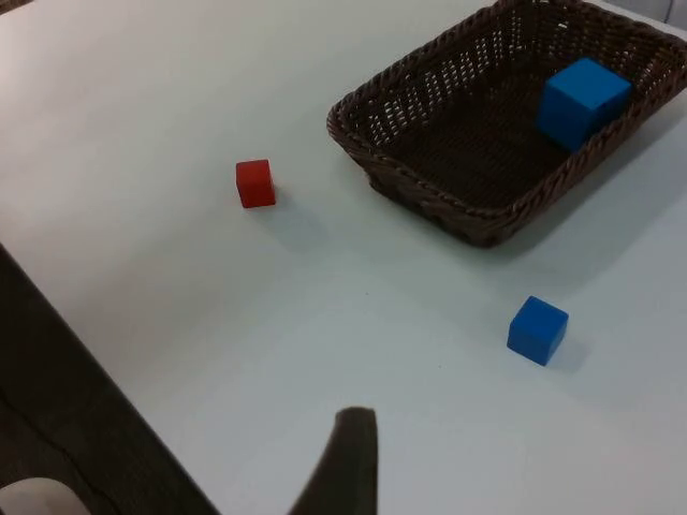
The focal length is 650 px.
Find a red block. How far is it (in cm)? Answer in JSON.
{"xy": [254, 184], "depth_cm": 57.2}
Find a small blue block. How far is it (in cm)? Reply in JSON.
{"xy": [538, 328], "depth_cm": 44.1}
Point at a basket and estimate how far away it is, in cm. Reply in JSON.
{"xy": [429, 194], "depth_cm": 49.2}
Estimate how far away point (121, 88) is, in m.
0.724
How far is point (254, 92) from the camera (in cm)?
70.3
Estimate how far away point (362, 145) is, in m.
0.529
